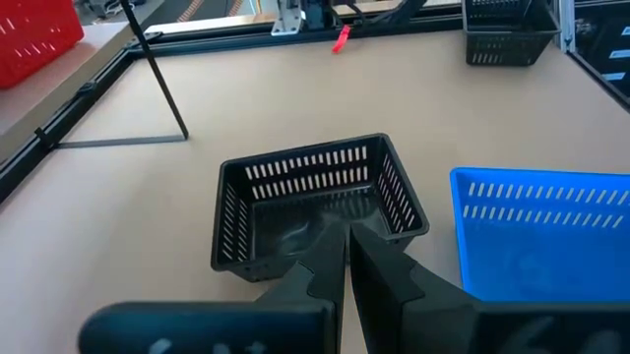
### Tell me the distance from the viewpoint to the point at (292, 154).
293mm

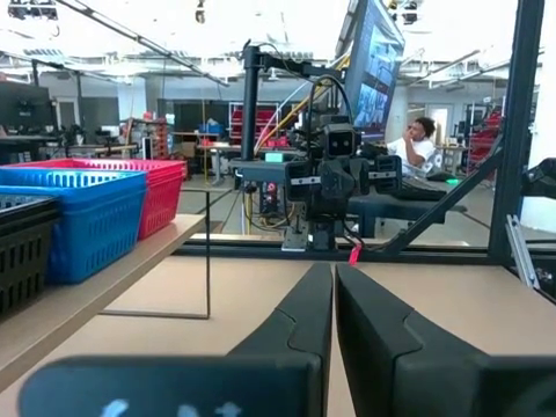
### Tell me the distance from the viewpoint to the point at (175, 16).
3949mm

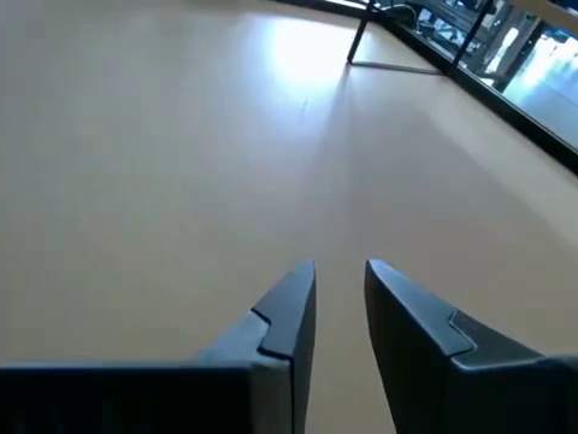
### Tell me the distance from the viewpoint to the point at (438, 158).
368mm

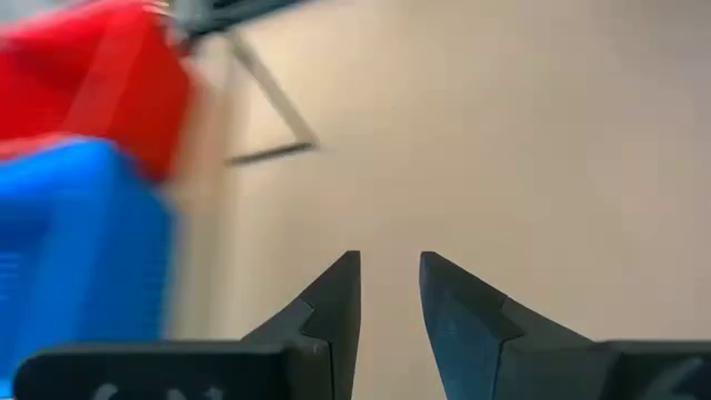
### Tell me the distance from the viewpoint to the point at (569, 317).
277mm

